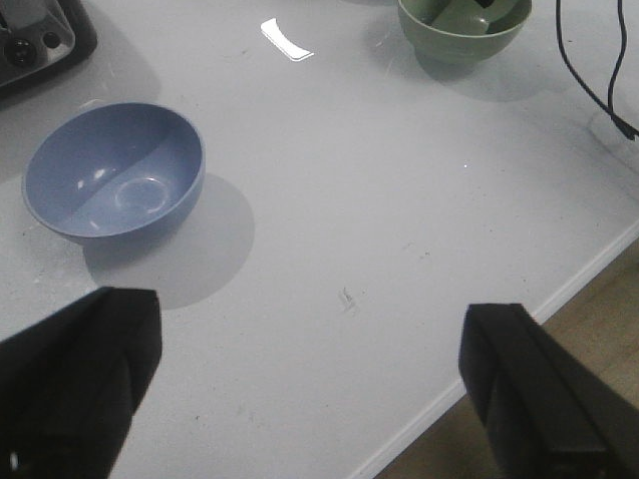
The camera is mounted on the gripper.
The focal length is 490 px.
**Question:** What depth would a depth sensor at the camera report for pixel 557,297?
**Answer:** approximately 38 cm

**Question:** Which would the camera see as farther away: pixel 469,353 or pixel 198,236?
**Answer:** pixel 198,236

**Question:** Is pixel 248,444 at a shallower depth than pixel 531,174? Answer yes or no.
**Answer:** yes

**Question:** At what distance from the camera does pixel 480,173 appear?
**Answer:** approximately 44 cm

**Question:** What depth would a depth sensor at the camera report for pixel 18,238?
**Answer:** approximately 41 cm

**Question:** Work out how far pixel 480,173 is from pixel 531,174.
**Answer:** approximately 5 cm

